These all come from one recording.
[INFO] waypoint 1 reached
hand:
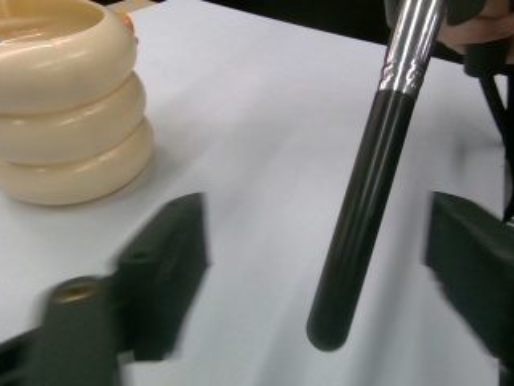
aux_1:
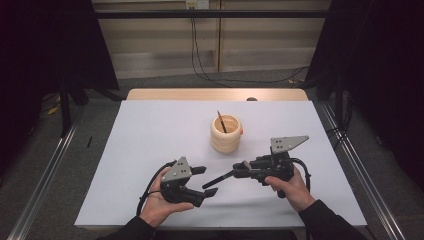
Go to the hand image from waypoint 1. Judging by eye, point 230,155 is 27.7 centimeters from the camera.
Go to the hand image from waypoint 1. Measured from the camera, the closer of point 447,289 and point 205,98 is point 447,289.
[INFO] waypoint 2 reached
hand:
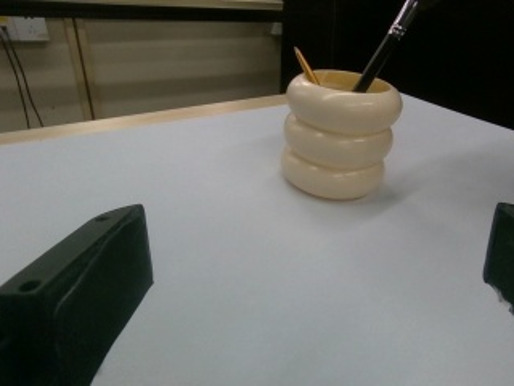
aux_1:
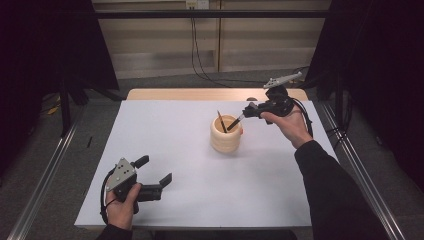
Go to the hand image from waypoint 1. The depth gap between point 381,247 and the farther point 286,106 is 12.1 centimeters.
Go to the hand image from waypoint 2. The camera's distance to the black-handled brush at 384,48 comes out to 29.2 centimeters.
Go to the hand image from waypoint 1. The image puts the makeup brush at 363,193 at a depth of 9.2 centimeters.
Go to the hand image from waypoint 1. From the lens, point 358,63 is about 42.0 centimeters away.
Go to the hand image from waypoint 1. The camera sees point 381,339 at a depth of 17.1 centimeters.
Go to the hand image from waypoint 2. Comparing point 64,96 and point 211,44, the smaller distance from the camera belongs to point 64,96.
